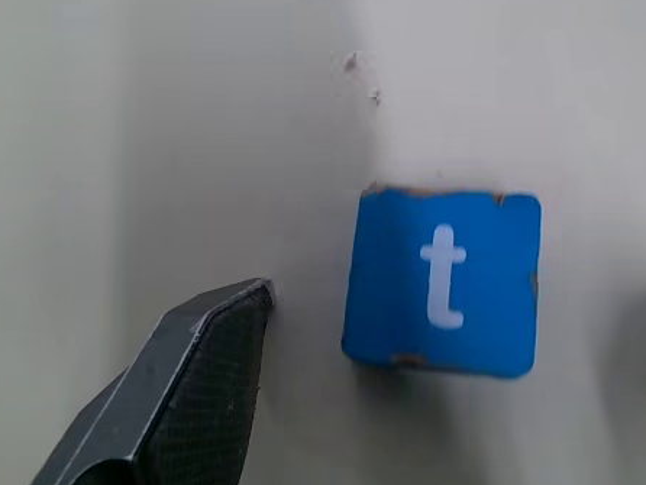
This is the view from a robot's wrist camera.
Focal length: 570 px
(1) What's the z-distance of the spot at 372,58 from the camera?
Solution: 0.117 m
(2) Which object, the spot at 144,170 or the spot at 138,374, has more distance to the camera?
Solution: The spot at 144,170
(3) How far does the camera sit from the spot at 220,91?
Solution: 0.119 m
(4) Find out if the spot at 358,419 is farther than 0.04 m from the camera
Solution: Yes
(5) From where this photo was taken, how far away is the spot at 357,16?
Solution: 0.119 m
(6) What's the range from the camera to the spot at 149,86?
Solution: 0.121 m
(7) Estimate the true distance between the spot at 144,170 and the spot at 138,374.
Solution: 0.059 m
